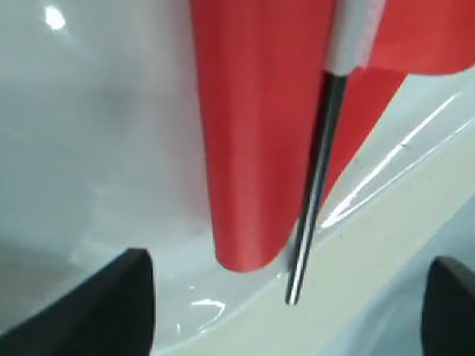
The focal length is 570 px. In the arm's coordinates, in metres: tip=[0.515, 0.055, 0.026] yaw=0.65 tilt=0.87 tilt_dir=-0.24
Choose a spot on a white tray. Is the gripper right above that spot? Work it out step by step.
White tray: at (26, 130)
Going straight down, the gripper lands at: (176, 165)
Gap right in the image ≈ -0.026 m
Gap up in the image ≈ 0.031 m
Image right, in the arm's axes = (cos(yaw), sin(yaw)) = (cos(0.65), sin(0.65)) = (0.796, 0.605)
Image up, in the arm's axes = (-sin(yaw), cos(yaw)) = (-0.605, 0.796)
Move = gap right × image right + gap up × image up = -0.026 × (0.796, 0.605) + 0.031 × (-0.605, 0.796) = (-0.039, 0.009) m
Goal = tip + move = (0.515, 0.055) + (-0.039, 0.009) = (0.476, 0.064) m
Length of the move = √((-0.039)² + 0.009²) = 0.040 m
Lined up (within 0.02 m)? 0.040 ≥ 0.02, so no
